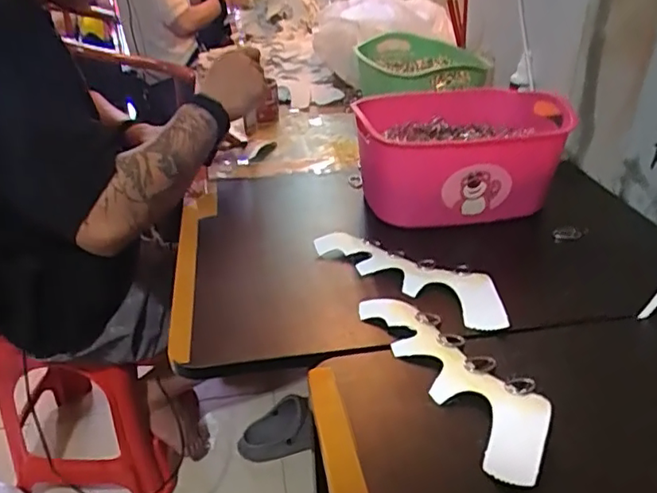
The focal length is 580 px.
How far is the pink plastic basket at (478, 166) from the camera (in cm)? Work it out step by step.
Endpoints: (357, 136), (577, 122)
True size ~ 29.1 cm
Size in the image = sqrt((577 - 357)**2 + (136 - 122)**2) = 220 px
Distance = focal length * true size / size in the image = 580 * 29.1 / 220 = 76.7 cm
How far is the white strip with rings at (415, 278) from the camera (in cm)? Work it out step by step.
Endpoints: (323, 235), (509, 325)
True size ~ 22.5 cm
Size in the image = sqrt((509 - 323)**2 + (325 - 235)**2) = 207 px
Distance = focal length * true size / size in the image = 580 * 22.5 / 207 = 63.0 cm
